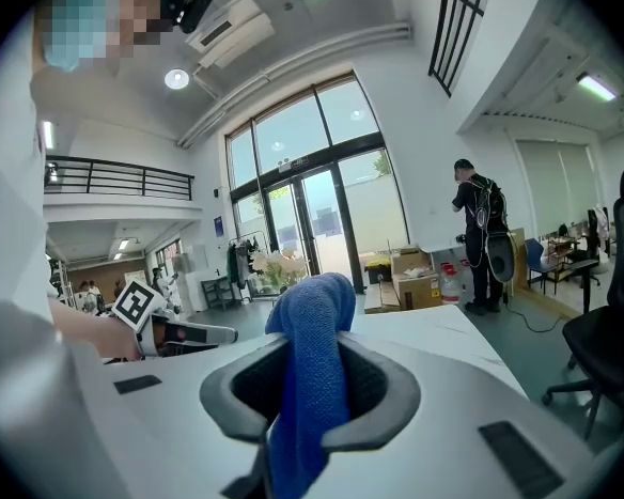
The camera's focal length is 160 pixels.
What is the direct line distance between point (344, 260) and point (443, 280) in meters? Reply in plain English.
approx 1.64 m
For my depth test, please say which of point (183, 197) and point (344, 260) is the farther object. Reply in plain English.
That's point (183, 197).
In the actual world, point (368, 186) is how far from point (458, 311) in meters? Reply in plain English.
Roughly 2.60 m in a straight line.
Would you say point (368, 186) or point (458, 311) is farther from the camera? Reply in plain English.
I'd go with point (368, 186).
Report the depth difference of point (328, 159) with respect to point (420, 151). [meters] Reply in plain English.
The gap is 0.80 m.
